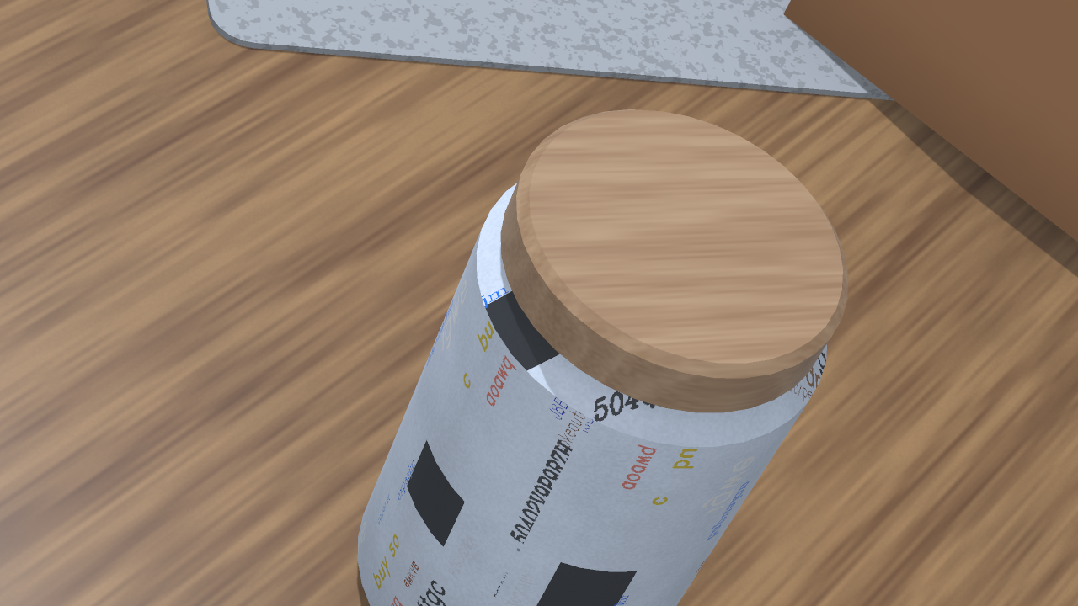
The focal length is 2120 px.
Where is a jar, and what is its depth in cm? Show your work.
Pixel: (607, 373)
Edge pixels: (442, 323), (769, 459)
Size in the image = √((769 − 442)² + (459 − 323)²) = 354 px
Physical size ≈ 7.3 cm
Depth = focal length × physical size / size in the image = 2120 × 7.3 / 354 = 43.7 cm
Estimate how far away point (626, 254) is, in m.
0.406
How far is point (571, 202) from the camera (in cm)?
41.1
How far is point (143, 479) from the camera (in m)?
0.498
